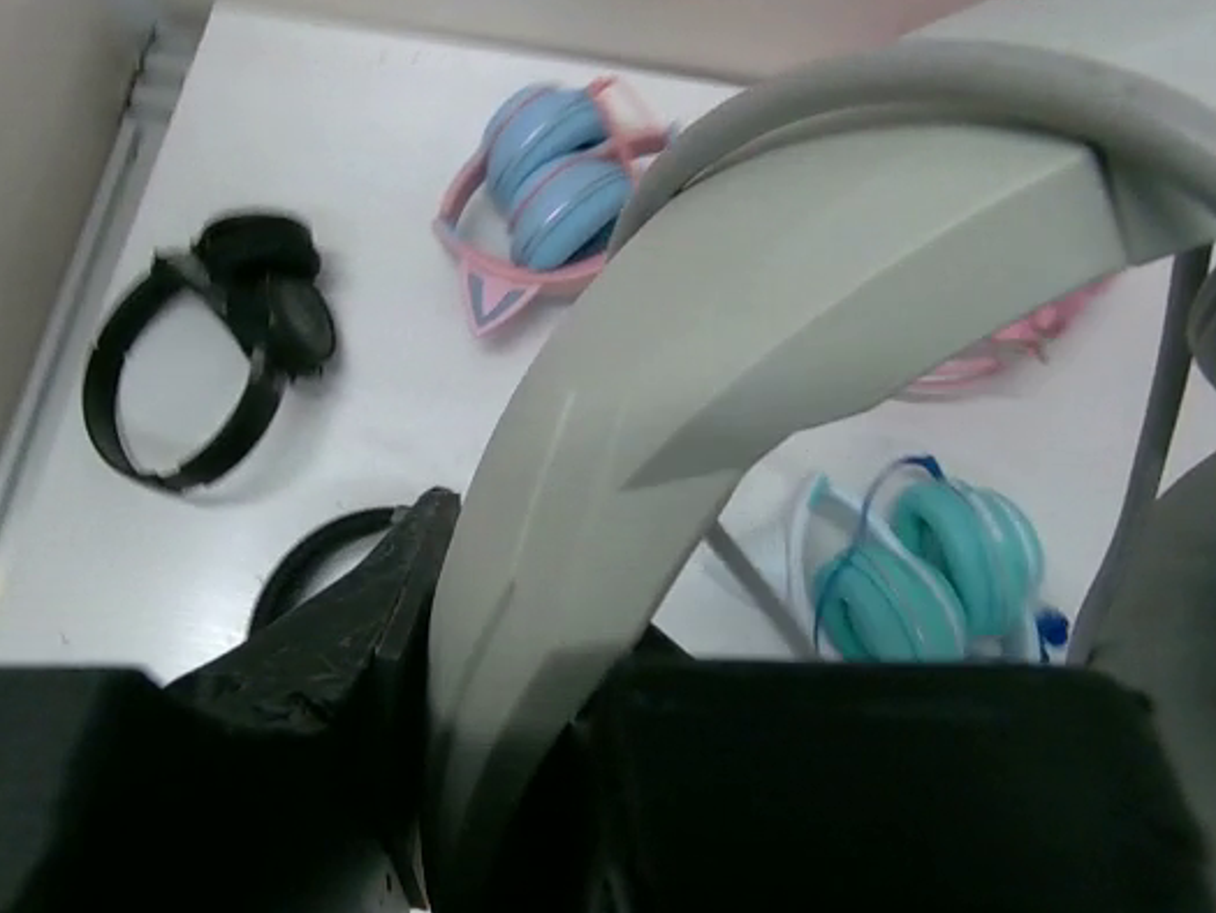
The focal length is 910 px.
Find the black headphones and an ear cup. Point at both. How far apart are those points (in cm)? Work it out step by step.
Black headphones: at (253, 267), depth ≈ 53.7 cm
Ear cup: at (570, 202), depth ≈ 53.0 cm
Difference in the image plane ≈ 19.1 cm
Depth difference = 53.7 - 53.0 = 0.7 cm
Distance = sqrt(difference in the image plane^2 + depth difference^2) = sqrt(19.1^2 + 0.7^2) = 19.1 cm
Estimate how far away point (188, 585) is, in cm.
53.7
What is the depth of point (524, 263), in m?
0.549
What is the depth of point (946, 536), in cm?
47.6
